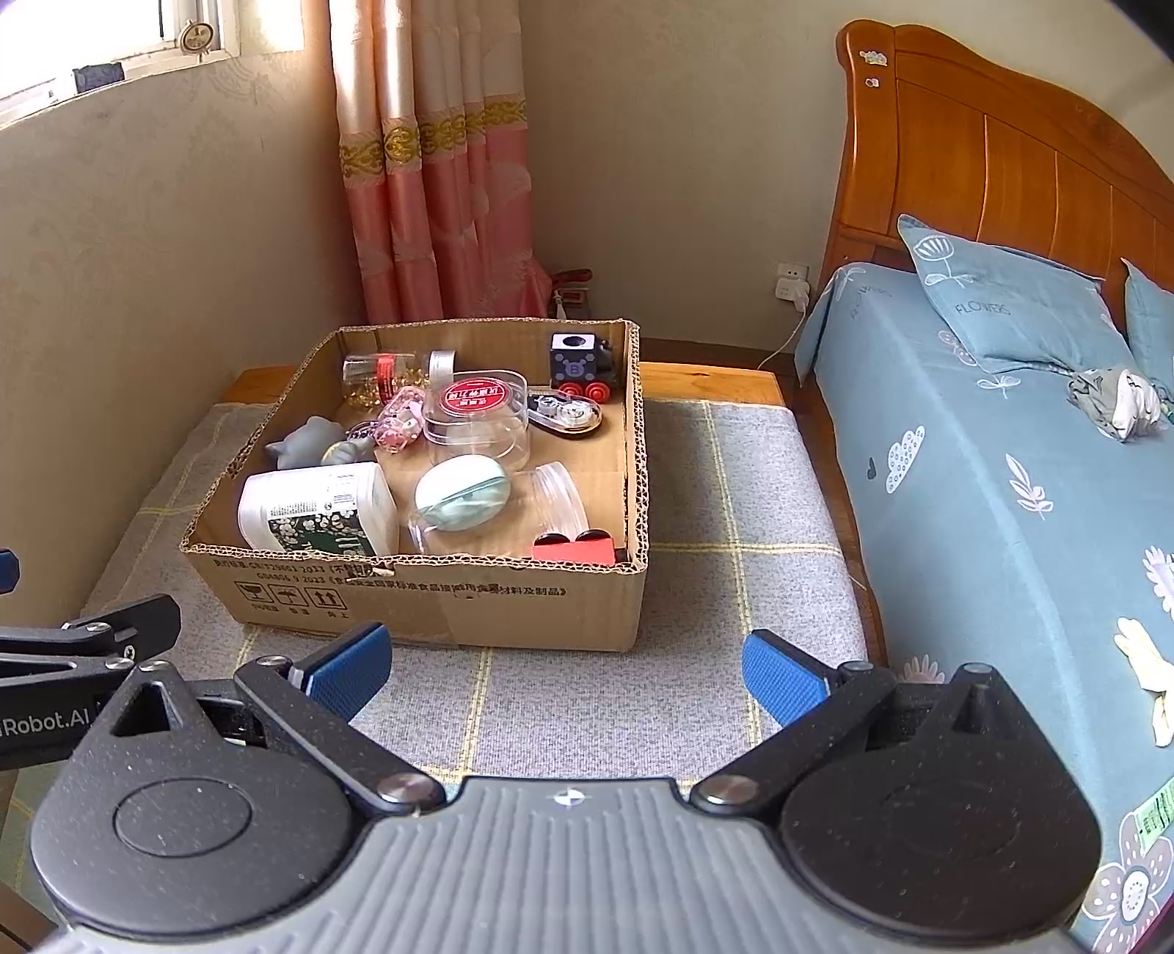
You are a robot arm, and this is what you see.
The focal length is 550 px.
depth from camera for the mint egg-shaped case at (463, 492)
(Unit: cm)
Around 32.9 centimetres.
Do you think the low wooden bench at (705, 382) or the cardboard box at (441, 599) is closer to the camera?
The cardboard box.
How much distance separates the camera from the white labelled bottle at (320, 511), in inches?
Around 10.7 inches.
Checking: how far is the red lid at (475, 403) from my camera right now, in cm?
Around 36.4 centimetres.
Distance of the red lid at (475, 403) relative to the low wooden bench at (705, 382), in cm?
Around 22.7 centimetres.
